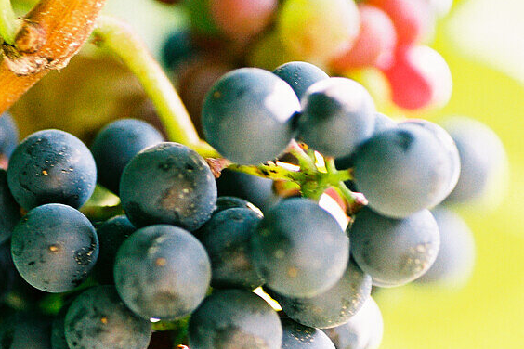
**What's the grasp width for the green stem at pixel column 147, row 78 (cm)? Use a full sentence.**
The green stem at pixel column 147, row 78 is approximately 0.4 cm in width.

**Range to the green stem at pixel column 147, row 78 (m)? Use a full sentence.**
From the viewpoint of this photo, the green stem at pixel column 147, row 78 is 0.204 m away.

